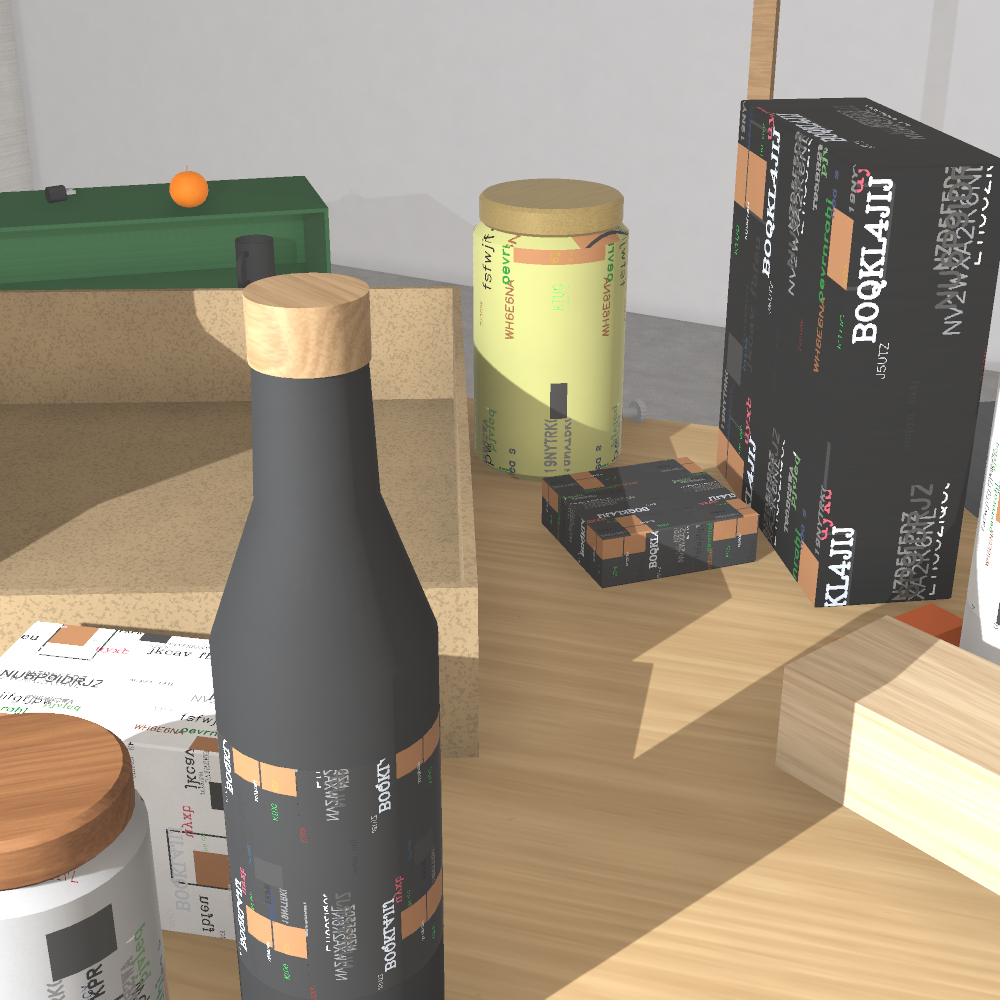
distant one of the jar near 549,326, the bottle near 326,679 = The jar
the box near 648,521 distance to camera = 71.5 cm
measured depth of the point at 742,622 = 67.9 cm
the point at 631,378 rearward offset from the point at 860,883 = 323.9 cm
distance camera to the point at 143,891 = 39.8 cm
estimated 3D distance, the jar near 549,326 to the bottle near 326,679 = 44.5 cm
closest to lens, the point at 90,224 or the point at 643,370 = The point at 90,224
